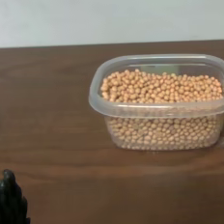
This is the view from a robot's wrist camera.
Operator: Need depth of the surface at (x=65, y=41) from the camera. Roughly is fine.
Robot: 62 centimeters
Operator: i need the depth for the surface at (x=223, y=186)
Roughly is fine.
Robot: 30 centimeters
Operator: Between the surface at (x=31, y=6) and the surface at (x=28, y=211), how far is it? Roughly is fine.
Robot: 40 centimeters
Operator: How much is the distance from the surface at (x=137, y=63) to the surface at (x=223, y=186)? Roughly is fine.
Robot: 18 centimeters
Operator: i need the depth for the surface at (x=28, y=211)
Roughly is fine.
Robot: 31 centimeters
